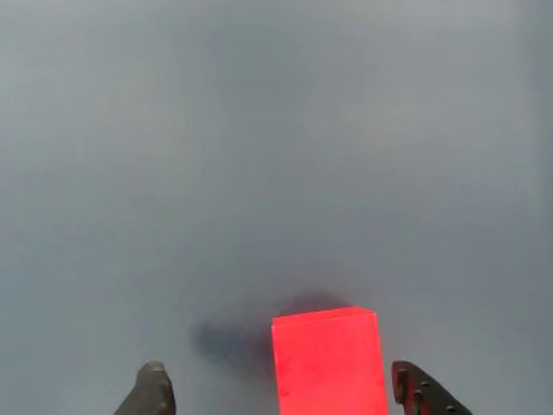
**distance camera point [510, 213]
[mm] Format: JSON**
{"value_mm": 156}

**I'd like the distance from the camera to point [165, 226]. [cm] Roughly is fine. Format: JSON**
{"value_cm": 16}

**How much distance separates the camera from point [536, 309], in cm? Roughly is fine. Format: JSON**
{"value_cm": 15}

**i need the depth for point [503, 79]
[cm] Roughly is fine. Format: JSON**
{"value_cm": 16}

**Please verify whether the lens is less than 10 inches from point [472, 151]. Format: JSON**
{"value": true}

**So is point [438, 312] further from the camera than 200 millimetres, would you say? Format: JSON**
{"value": false}

